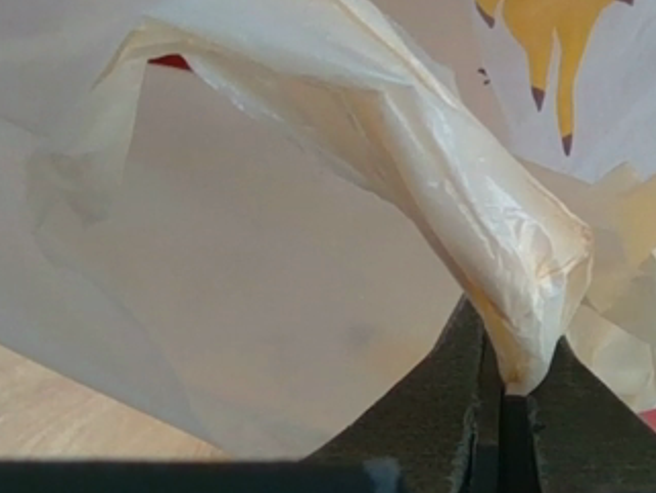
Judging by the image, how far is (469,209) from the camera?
99mm

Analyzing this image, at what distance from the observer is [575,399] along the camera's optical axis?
0.092 meters

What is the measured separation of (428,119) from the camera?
0.322 ft

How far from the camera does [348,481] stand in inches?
1.44

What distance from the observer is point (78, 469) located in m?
0.036

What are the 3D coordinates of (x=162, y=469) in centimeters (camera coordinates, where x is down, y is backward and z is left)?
(0.8, -3.6, 0.6)

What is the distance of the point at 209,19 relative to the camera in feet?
0.348

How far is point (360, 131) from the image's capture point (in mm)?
103

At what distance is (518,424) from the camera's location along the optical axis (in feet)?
0.289

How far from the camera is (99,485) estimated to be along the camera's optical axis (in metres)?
0.037
